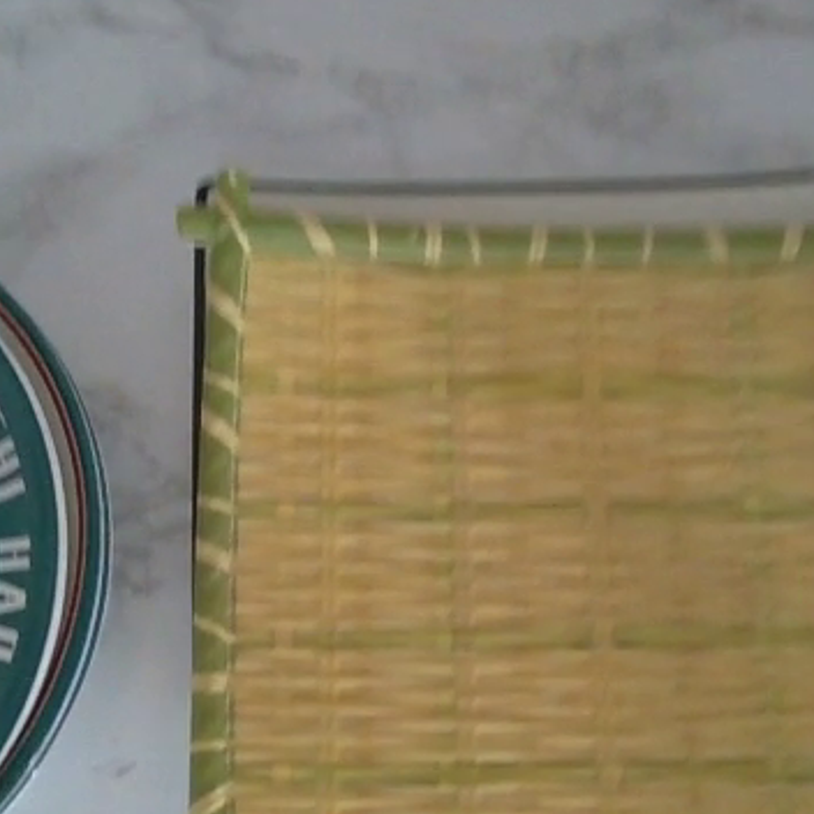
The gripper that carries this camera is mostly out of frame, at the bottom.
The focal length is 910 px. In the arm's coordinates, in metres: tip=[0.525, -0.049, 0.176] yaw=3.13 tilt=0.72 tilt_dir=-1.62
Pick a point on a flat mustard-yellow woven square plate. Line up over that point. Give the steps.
Flat mustard-yellow woven square plate: pixel (590, 637)
Spot straight below the gripper: (349, 741)
Offset right in the picture ≈ 0.063 m
Offset up in the picture ≈ 0.027 m
Picture right, in the arm's axes = (cos(yaw), sin(yaw)) = (cos(3.13), sin(3.13)) = (-1.000, 0.012)
Picture up, in the arm's axes = (-sin(yaw), cos(yaw)) = (-0.012, -1.000)
Move = offset right × picture right + offset up × picture up = 0.063 × (-1.000, 0.012) + 0.027 × (-0.012, -1.000) = (-0.063, -0.026) m
Goal = tip + move = (0.525, -0.049) + (-0.063, -0.026) = (0.462, -0.075) m
Length of the move = √((-0.063)² + (-0.026)²) = 0.068 m
Already lined up (within 0.02 m)? 0.068 ≥ 0.02, so no
